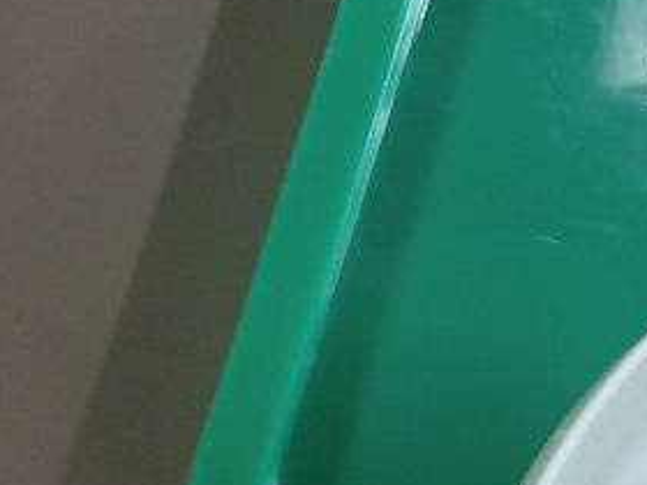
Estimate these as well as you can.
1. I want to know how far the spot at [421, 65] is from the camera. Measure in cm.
Roughly 24.8 centimetres
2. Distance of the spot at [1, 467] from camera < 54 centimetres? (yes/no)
Yes
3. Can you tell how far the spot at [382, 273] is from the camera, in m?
Roughly 0.245 metres
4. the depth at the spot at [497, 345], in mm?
Roughly 252 millimetres
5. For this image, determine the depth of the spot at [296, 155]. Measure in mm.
Roughly 211 millimetres
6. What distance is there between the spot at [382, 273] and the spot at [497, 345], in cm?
Roughly 3.4 centimetres
